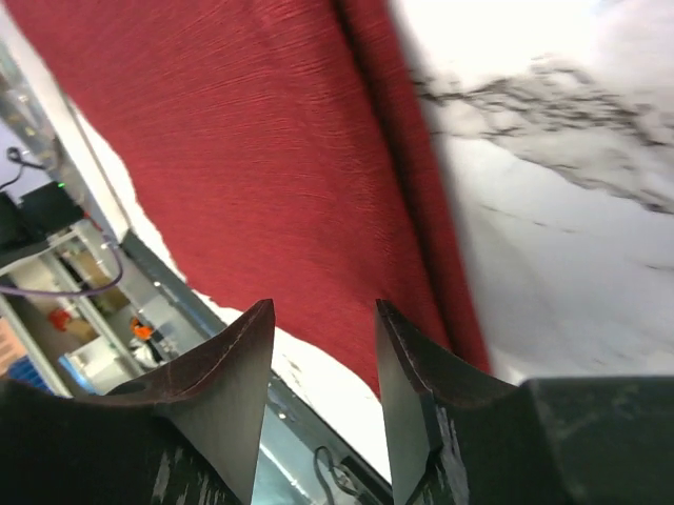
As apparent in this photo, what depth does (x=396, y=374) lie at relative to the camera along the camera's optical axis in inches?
3.70

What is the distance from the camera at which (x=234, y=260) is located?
25.2cm

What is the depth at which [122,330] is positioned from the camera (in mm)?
2360

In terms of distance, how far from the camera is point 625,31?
0.063m

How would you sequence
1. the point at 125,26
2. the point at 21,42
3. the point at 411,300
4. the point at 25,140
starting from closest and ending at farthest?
the point at 411,300 < the point at 125,26 < the point at 21,42 < the point at 25,140

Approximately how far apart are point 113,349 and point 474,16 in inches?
97.35

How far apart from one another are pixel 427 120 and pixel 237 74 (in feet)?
0.240

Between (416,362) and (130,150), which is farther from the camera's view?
(130,150)

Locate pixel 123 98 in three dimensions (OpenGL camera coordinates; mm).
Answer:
(-115, 84, -219)

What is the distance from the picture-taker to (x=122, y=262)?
0.684m

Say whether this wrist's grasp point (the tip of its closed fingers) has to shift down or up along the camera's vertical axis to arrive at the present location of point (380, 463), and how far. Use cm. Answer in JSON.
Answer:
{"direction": "down", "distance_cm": 13.6}

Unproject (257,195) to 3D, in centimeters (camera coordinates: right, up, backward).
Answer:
(-3.6, 2.6, -18.0)

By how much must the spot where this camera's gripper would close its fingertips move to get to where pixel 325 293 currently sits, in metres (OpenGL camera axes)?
(0.000, 0.002, -0.041)

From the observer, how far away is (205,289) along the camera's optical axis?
0.325m

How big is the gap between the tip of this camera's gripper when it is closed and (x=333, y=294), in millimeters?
35

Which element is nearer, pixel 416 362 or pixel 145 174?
pixel 416 362

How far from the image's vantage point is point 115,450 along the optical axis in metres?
0.051

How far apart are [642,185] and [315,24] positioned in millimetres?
74

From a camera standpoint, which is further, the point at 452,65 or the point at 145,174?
the point at 145,174

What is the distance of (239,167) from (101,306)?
274.9 centimetres

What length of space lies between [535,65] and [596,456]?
69mm

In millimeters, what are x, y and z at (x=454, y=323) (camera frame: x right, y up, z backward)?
(36, -22, -132)

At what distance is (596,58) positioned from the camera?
0.068 m

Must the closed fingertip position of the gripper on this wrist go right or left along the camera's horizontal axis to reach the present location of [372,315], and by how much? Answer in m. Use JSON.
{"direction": "right", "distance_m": 0.019}

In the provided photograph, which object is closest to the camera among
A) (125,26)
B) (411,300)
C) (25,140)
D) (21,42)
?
(411,300)

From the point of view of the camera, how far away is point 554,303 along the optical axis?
0.341ft

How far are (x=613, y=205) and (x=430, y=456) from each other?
59mm
